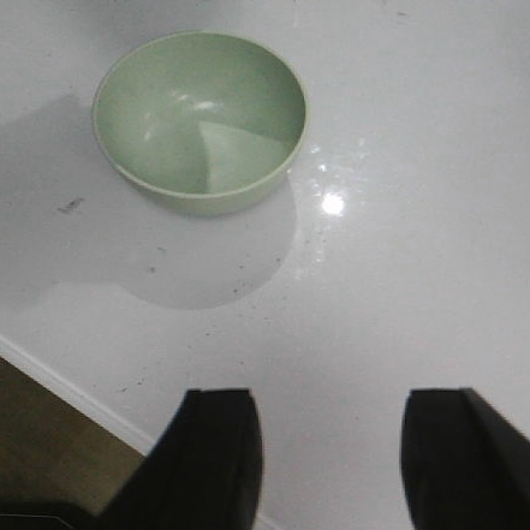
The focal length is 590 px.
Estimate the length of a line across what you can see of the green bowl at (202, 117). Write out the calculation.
True span ≈ 12.9 cm
Opposite edges: (108, 73), (291, 158)
Span in the image = sqrt((291 - 108)^2 + (158 - 73)^2) = 202 px
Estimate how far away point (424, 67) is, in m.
0.478
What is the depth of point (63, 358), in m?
0.359
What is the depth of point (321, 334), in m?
0.375
